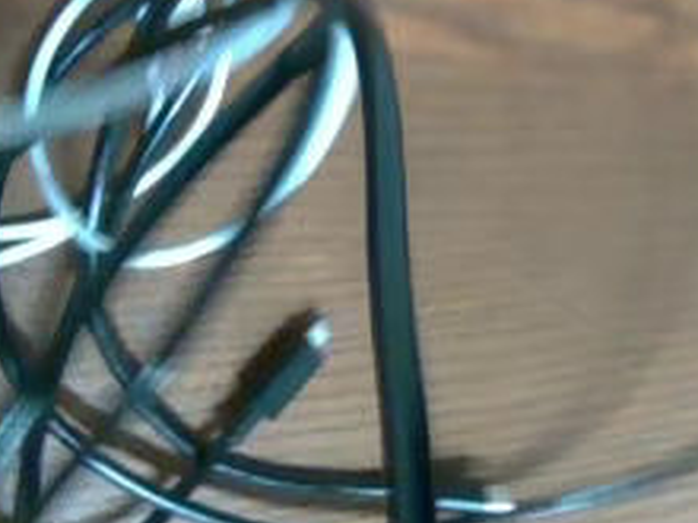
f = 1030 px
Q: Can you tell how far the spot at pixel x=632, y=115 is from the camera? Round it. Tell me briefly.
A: 0.31 m, roughly.
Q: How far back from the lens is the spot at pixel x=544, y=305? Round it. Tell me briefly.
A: 0.30 m or so.
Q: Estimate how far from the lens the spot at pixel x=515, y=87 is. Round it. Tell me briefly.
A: Around 0.29 m.
